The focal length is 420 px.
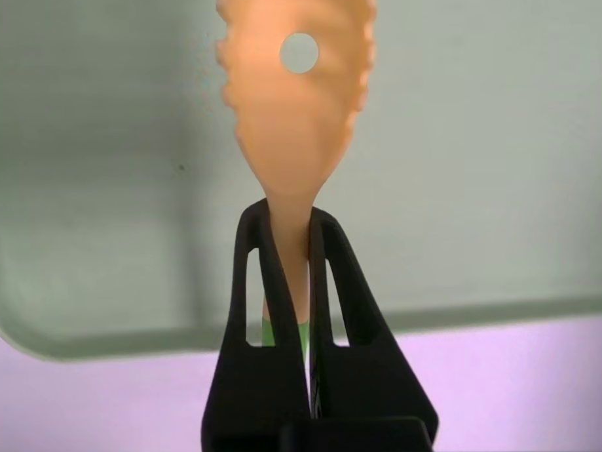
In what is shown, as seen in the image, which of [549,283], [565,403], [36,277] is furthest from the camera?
[565,403]

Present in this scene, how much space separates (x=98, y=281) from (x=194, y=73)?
10.4 centimetres

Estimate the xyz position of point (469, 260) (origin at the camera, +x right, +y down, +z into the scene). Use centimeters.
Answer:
(8.9, 1.9, 23.6)

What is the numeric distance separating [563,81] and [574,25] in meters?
0.02

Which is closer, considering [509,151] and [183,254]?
[183,254]

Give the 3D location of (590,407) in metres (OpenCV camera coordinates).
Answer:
(0.186, 0.117, 0.292)

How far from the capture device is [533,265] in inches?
9.74

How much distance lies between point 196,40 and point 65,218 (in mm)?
96

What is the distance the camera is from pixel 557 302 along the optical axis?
0.26 metres

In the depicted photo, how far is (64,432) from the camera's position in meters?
0.21

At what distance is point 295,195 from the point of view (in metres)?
0.12

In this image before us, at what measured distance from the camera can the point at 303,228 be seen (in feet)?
0.40

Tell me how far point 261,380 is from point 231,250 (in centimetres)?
12.6

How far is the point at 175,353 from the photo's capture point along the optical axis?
20.2 cm

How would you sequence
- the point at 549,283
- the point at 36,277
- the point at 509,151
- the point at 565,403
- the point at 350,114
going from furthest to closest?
the point at 565,403 > the point at 549,283 > the point at 509,151 > the point at 36,277 > the point at 350,114

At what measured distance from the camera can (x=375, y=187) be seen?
21.1cm

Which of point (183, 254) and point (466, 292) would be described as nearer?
point (183, 254)

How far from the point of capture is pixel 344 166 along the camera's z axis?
0.669 ft

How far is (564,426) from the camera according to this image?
291 mm

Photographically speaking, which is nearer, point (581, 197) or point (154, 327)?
point (154, 327)

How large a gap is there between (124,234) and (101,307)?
3.8 centimetres

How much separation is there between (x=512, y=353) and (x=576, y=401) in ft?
0.22

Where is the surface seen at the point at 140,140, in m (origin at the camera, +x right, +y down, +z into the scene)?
(-0.070, -0.037, 0.177)
